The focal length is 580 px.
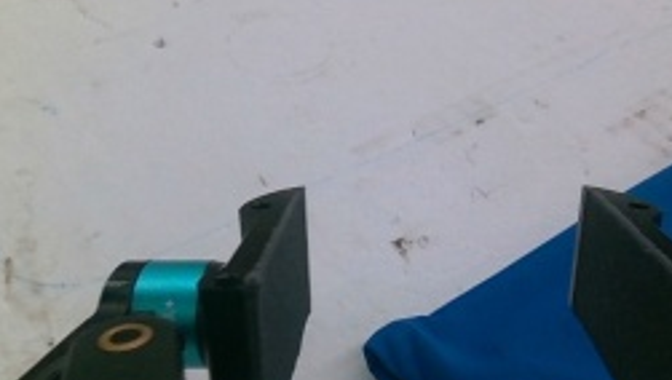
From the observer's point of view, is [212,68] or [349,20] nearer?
[212,68]

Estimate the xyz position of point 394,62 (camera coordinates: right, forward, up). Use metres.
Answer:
(0.029, 0.277, 0.060)

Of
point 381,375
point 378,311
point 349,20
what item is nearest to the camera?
point 381,375

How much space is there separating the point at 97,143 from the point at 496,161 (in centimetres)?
15.7

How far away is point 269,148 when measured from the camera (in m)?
0.233

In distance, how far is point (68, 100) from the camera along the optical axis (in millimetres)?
251

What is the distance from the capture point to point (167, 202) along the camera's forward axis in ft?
0.697

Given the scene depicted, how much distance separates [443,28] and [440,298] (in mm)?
167

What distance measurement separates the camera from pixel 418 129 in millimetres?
244

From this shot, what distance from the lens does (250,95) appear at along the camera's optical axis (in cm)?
25.7

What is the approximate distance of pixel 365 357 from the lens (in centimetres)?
17.0

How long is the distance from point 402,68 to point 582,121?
86 mm

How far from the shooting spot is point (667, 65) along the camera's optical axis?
0.942ft

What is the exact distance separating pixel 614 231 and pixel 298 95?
184 mm

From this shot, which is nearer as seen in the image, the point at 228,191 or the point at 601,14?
the point at 228,191

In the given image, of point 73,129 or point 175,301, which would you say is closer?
point 175,301

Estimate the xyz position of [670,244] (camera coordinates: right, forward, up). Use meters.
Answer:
(0.050, 0.082, -0.008)

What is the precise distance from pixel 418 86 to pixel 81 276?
0.520ft

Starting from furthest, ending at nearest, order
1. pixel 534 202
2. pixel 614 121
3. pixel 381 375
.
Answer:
1. pixel 614 121
2. pixel 534 202
3. pixel 381 375

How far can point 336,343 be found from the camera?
0.173 m

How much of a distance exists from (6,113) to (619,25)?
0.992ft

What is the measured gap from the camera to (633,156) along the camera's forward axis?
0.237 metres

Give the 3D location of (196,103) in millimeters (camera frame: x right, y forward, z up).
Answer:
(-58, 252, 36)
